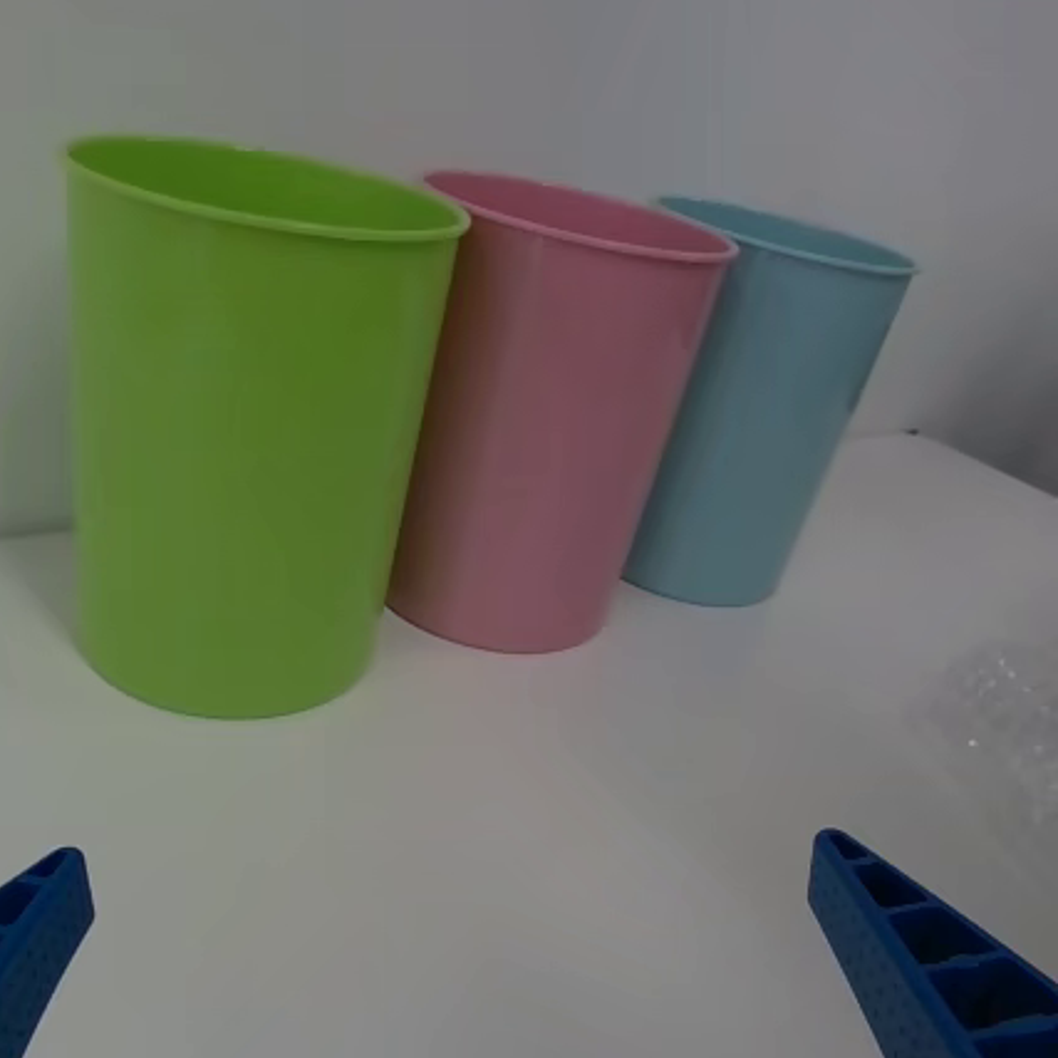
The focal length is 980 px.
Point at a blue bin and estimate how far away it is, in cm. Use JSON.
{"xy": [769, 402], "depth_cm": 55.7}
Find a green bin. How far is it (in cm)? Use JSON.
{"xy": [241, 412], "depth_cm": 35.4}
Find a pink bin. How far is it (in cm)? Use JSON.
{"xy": [548, 412], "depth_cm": 45.0}
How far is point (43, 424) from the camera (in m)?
0.487
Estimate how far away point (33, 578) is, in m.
0.478
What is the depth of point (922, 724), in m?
0.549
